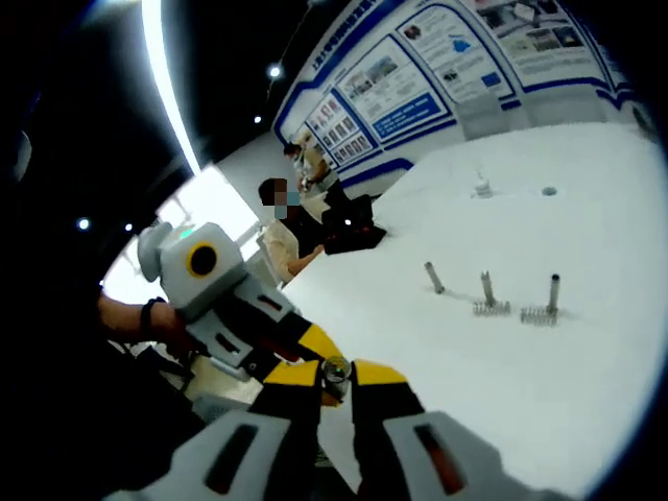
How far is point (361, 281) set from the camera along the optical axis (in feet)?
1.597

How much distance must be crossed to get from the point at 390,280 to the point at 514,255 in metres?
0.241

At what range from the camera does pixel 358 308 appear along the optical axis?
1.371 ft

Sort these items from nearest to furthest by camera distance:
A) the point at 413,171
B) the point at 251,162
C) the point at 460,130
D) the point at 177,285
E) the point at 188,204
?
the point at 177,285 < the point at 413,171 < the point at 460,130 < the point at 188,204 < the point at 251,162

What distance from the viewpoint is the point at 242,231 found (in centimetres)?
401.4

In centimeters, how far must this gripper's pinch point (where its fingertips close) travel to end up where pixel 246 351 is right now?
6.7

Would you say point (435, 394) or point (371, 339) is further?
point (371, 339)

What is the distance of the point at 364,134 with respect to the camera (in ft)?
8.671

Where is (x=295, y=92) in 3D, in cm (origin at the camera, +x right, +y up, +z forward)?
(-67.5, 269.8, 275.9)

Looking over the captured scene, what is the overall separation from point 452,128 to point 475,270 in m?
2.191

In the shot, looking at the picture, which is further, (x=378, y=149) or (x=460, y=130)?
(x=378, y=149)

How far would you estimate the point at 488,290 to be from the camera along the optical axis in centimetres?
22.4

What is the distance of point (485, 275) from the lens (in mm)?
216

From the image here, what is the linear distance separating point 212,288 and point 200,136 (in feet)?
14.019

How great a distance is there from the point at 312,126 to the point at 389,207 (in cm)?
324.5

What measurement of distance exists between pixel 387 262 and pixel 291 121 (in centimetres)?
403.0

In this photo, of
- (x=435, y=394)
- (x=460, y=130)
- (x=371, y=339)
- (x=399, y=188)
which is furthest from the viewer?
(x=460, y=130)

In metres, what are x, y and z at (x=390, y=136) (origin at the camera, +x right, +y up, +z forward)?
(0.669, 1.537, 2.388)

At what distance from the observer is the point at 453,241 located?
1.276ft

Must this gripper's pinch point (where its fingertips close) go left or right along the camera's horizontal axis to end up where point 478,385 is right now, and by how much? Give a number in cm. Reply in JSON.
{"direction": "right", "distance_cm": 14.8}

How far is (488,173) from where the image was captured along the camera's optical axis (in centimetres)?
48.8

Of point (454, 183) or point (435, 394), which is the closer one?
point (435, 394)

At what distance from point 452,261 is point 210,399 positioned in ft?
1.452

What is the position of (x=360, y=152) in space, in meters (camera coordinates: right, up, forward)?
(0.344, 1.579, 2.994)

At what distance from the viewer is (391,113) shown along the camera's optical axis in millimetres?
2090

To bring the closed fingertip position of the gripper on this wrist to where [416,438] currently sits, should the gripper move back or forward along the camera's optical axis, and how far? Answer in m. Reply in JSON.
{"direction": "back", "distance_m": 0.080}

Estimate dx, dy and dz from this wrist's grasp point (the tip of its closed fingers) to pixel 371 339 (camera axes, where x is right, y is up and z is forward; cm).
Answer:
(5.0, -6.8, 20.5)
